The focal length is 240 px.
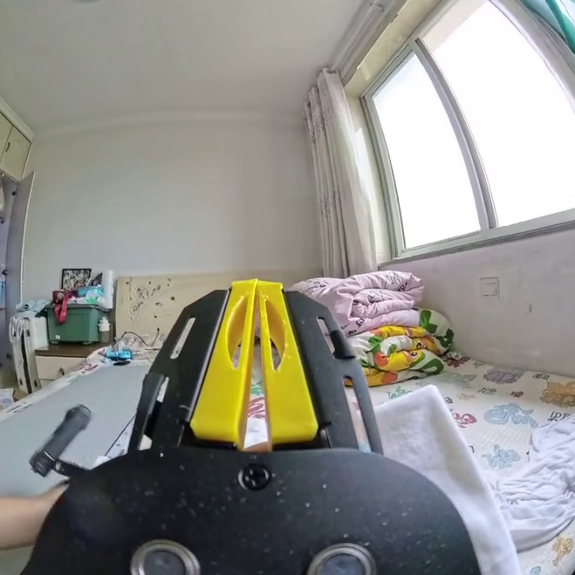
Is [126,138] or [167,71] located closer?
[167,71]

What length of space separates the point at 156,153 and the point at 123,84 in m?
0.893

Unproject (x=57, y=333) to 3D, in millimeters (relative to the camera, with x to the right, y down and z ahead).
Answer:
(-1978, 415, 1512)

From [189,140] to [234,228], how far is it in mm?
1196

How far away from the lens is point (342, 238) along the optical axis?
2148mm

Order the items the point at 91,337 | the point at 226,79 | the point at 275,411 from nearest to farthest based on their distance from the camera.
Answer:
the point at 275,411
the point at 91,337
the point at 226,79

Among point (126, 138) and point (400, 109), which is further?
point (126, 138)

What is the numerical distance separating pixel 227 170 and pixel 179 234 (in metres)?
0.900

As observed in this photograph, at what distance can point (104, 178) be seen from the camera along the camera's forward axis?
2.034 m

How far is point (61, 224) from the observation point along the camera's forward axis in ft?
6.049

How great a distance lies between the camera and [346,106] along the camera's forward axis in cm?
197.5

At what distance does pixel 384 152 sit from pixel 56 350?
3339 mm

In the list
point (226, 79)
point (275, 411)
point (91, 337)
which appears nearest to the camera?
point (275, 411)

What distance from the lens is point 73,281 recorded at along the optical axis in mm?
1868

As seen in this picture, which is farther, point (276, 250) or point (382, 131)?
point (276, 250)

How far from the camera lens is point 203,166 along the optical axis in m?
2.412

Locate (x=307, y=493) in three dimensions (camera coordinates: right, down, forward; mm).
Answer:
(5, 43, 42)

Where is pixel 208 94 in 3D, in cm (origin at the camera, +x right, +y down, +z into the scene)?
(-83.3, -219.6, 218.7)

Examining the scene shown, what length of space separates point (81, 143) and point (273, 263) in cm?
274.0

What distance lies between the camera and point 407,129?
1.691m

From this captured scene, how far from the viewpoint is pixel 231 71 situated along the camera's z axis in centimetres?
192.6

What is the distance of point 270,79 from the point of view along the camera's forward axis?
6.975 feet

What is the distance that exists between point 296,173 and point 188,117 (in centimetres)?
149.8
